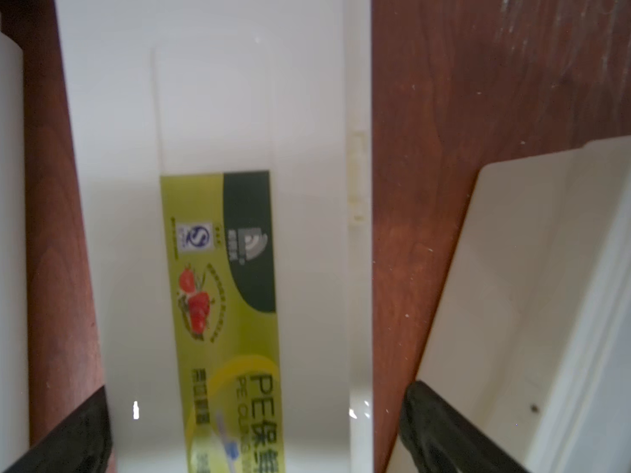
Give the depth of the spot at (557, 49) relative to the camera. Tell me briefly.
Answer:
8.4 in from the camera.
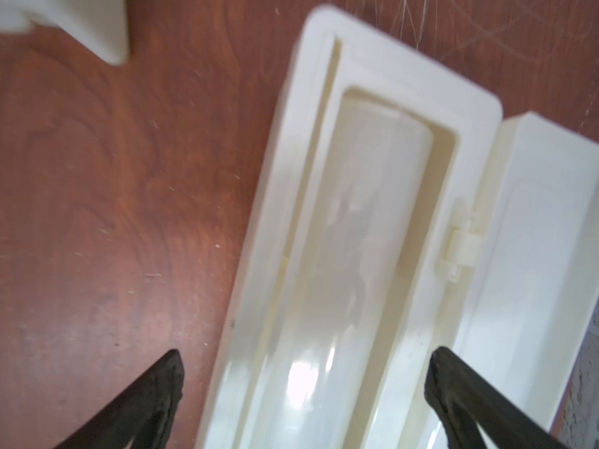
Give the depth of the spot at (71, 29) relative to the camera. Tell me briefly.
Answer:
4.2 in from the camera.
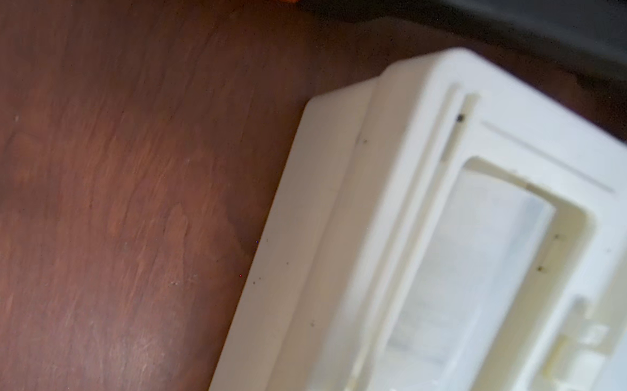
Give the depth of the spot at (469, 97) relative to the camera. Tell me briefly.
Answer:
4.0 in from the camera.
